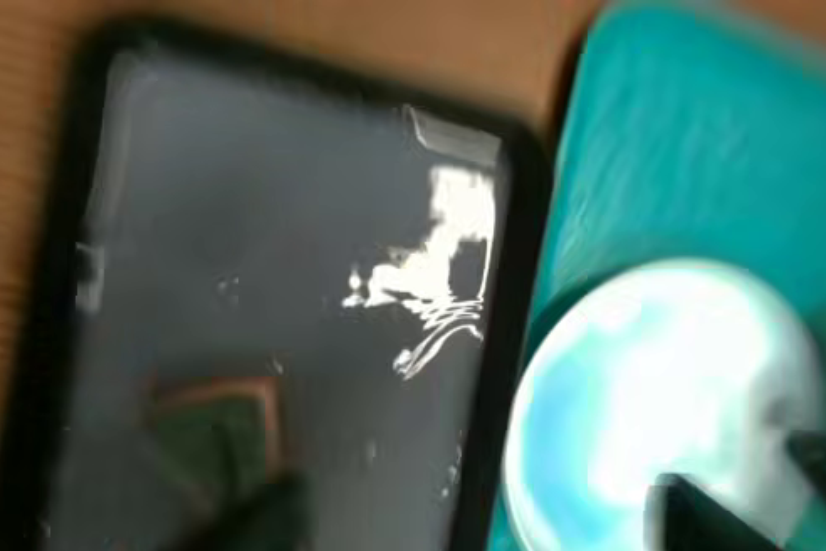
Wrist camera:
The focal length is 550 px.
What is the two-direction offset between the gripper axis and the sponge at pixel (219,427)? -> To center the sponge at pixel (219,427) on the tool axis, the gripper moves 104 mm left and 66 mm down.
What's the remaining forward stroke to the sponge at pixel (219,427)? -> Counting only the direction the gripper points, the sponge at pixel (219,427) is ahead of the jaw tips by 100 mm.
